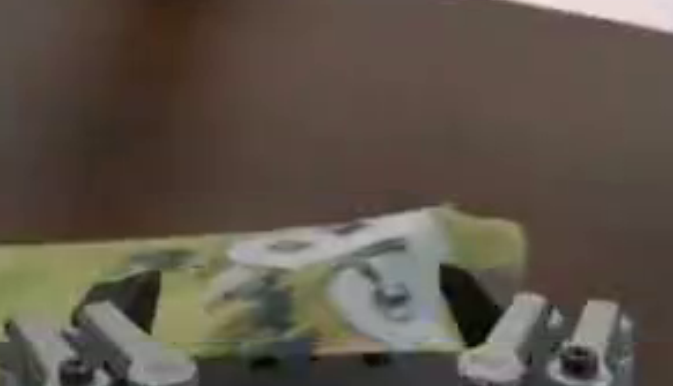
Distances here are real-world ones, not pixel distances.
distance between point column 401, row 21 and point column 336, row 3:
0.05 m.
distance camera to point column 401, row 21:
0.57 m.
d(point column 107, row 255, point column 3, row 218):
0.05 m.
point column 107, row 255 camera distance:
0.33 m.
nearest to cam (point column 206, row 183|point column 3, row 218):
Point column 3, row 218.
